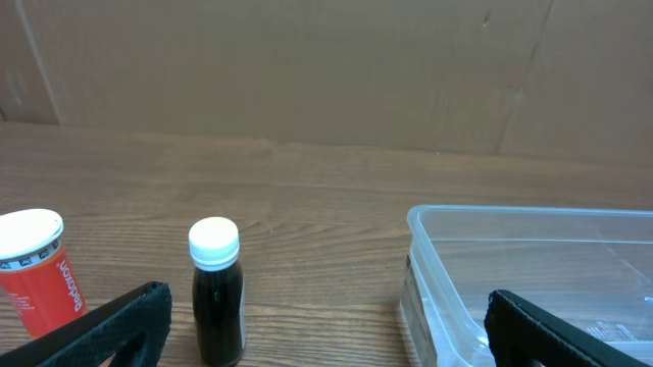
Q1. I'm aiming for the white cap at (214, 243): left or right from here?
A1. Pretty sure it's left.

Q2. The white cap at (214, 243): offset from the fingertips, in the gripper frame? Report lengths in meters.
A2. Go 0.066 m left, 0.045 m down and 0.090 m forward.

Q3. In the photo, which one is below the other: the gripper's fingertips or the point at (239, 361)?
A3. The point at (239, 361) appears below the gripper's fingertips in the photo.

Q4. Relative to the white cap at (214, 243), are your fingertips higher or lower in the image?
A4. The fingertips are lower in the image.

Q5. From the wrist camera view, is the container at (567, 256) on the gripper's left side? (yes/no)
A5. No

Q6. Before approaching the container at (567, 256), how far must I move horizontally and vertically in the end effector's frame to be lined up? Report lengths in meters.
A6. The in-plane displacement from the gripper axis to the container at (567, 256) amounts to 0.260 m right and 0.154 m down.

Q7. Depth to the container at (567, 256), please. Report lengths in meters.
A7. Close to 0.355 m.

